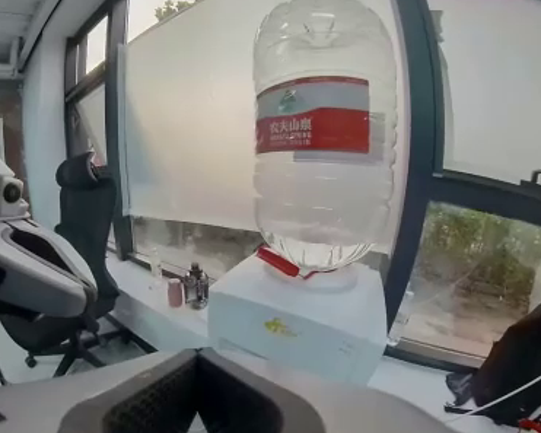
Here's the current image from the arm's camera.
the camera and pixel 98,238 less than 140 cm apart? yes
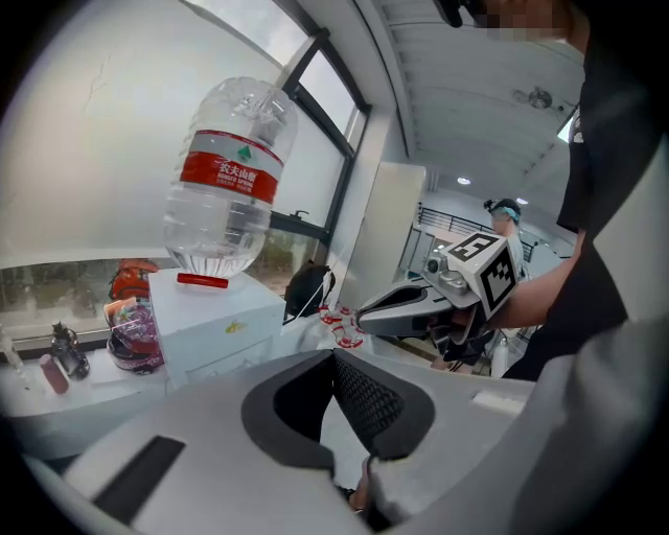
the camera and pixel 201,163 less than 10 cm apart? no
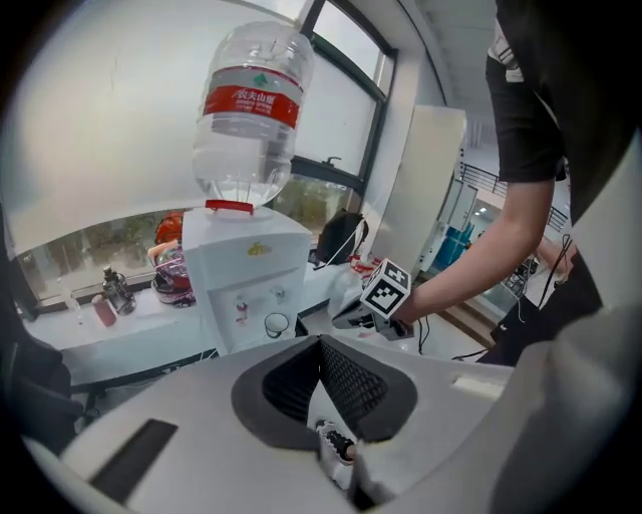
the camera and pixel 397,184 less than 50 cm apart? no
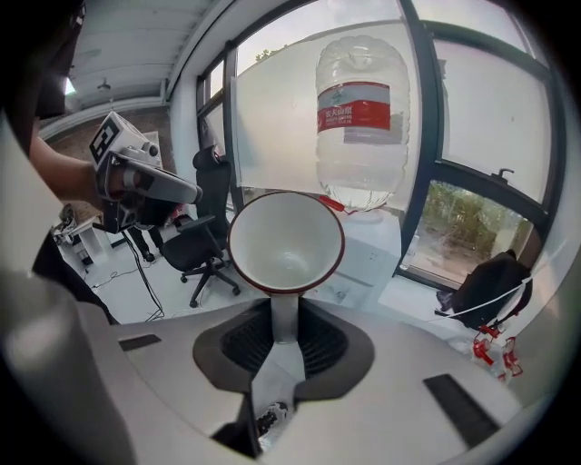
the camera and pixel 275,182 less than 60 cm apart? no
